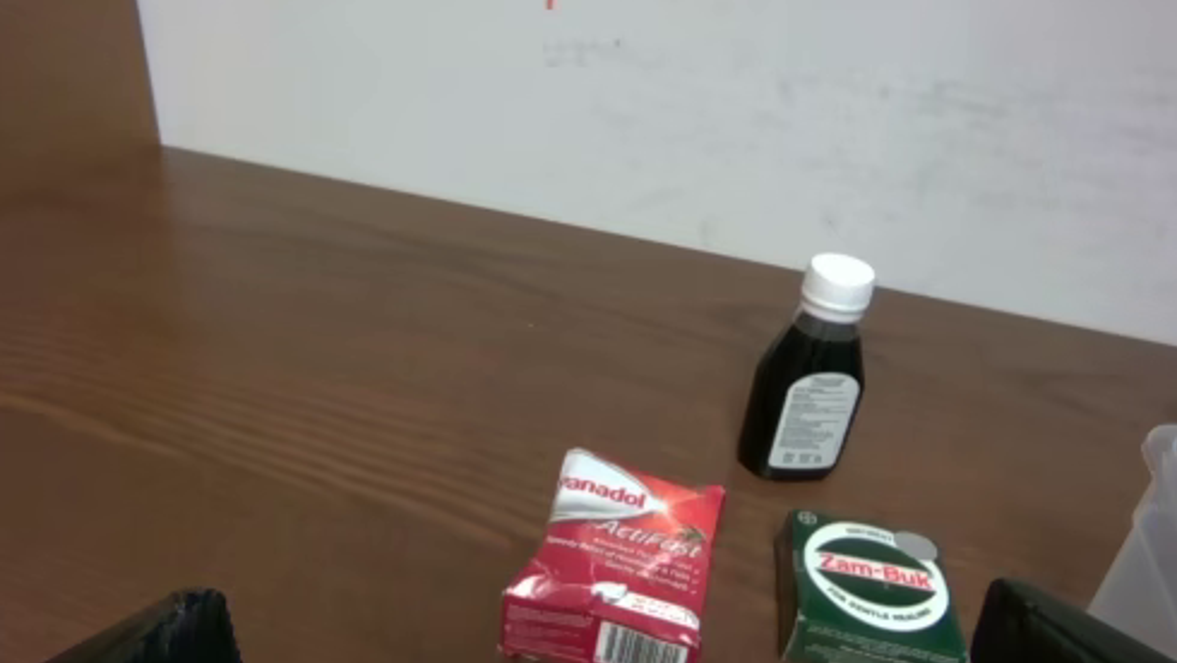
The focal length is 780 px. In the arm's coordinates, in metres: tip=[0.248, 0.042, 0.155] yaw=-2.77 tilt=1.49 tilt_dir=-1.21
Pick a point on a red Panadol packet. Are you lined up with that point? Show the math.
Red Panadol packet: pixel (606, 594)
Going straight down, the gripper lands: below the image
Gap right in the image ≈ 0.024 m
Gap up in the image ≈ 0.122 m
Image right, in the arm's axes = (cos(yaw), sin(yaw)) = (cos(-2.77), sin(-2.77)) = (-0.932, -0.363)
Image up, in the arm's axes = (-sin(yaw), cos(yaw)) = (0.363, -0.932)
Move = gap right × image right + gap up × image up = 0.024 × (-0.932, -0.363) + 0.122 × (0.363, -0.932) = (0.022, -0.122) m
Target = tip + move = (0.248, 0.042) + (0.022, -0.122) = (0.270, -0.080) m
Length of the move = √(0.022² + (-0.122)²) = 0.124 m
Lined up (within 0.02 m)? 0.124 ≥ 0.02, so no
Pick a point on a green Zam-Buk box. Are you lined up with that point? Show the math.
Green Zam-Buk box: pixel (865, 613)
Going straight down, the gripper lands: below the image
Gap right in the image ≈ 0.122 m
Gap up in the image ≈ 0.131 m
Image right, in the arm's axes = (cos(yaw), sin(yaw)) = (cos(-2.77), sin(-2.77)) = (-0.932, -0.363)
Image up, in the arm's axes = (-sin(yaw), cos(yaw)) = (0.363, -0.932)
Move = gap right × image right + gap up × image up = 0.122 × (-0.932, -0.363) + 0.131 × (0.363, -0.932) = (-0.066, -0.166) m
Target = tip + move = (0.248, 0.042) + (-0.066, -0.166) = (0.182, -0.124) m
Length of the move = √((-0.066)² + (-0.166)²) = 0.179 m
Lined up (within 0.02 m)? 0.179 ≥ 0.02, so no
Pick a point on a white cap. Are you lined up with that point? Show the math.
White cap: pixel (839, 277)
Going straight down, the gripper lands: below the image
Gap right in the image ≈ 0.117 m
Gap up in the image ≈ 0.239 m
Image right, in the arm's axes = (cos(yaw), sin(yaw)) = (cos(-2.77), sin(-2.77)) = (-0.932, -0.363)
Image up, in the arm's axes = (-sin(yaw), cos(yaw)) = (0.363, -0.932)
Move = gap right × image right + gap up × image up = 0.117 × (-0.932, -0.363) + 0.239 × (0.363, -0.932) = (-0.022, -0.265) m
Target = tip + move = (0.248, 0.042) + (-0.022, -0.265) = (0.226, -0.223) m
Length of the move = √((-0.022)² + (-0.265)²) = 0.266 m
Lined up (within 0.02 m)? 0.266 ≥ 0.02, so no
